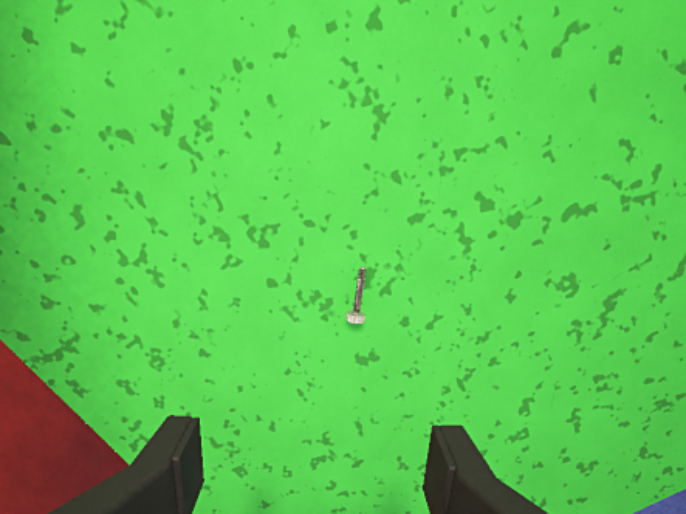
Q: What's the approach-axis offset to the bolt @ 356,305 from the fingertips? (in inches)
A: 5.9 inches
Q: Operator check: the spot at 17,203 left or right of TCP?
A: left
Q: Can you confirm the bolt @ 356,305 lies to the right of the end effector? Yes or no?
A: yes
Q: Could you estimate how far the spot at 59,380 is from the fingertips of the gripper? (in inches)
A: 9.3 inches
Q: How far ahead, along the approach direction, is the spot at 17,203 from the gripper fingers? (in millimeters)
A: 148 millimeters
